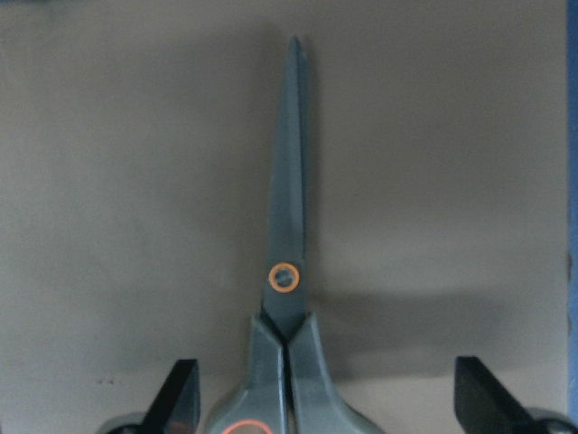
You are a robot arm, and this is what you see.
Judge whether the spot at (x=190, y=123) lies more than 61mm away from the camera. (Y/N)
Y
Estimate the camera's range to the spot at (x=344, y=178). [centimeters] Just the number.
15.0
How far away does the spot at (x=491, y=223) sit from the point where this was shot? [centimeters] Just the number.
15.1
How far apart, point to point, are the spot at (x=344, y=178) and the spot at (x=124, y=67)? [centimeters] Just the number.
8.6
